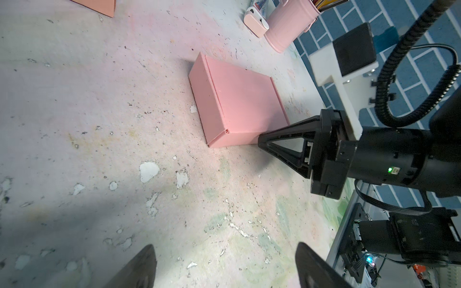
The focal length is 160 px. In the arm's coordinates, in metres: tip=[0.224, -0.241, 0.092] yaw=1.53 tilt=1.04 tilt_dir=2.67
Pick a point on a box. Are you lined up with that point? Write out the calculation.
Box: at (236, 95)
Spot straight below the gripper: (171, 246)
Offset right in the picture ≈ 0.048 m
Offset up in the picture ≈ 0.169 m
Picture right, in the arm's axes = (cos(yaw), sin(yaw)) = (cos(1.53), sin(1.53)) = (0.041, 0.999)
Picture up, in the arm's axes = (-sin(yaw), cos(yaw)) = (-0.999, 0.041)
Move = offset right * picture right + offset up * picture up = 0.048 * (0.041, 0.999) + 0.169 * (-0.999, 0.041) = (-0.167, 0.055) m
Goal = tip + move = (0.224, -0.241) + (-0.167, 0.055) = (0.057, -0.186) m
Length of the move = sqrt((-0.167)^2 + 0.055^2) = 0.176 m
Lined up (within 0.02 m)? 0.176 >= 0.02, so no
